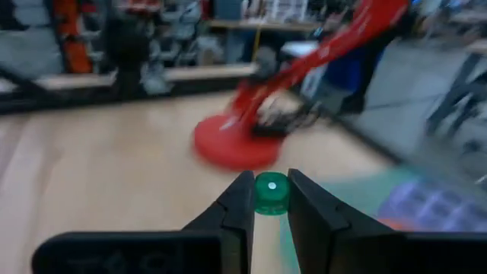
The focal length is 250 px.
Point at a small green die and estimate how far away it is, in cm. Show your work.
Location: (269, 193)
Opposite edges: (272, 172), (272, 215)
Size in the image = 215 − 172 = 43 px
Physical size ≈ 1.7 cm
Depth = focal length × physical size ÷ size in the image = 250 × 1.7 ÷ 43 = 9.9 cm
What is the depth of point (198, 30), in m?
1.849
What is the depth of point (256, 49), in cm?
213.1
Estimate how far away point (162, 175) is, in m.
0.339
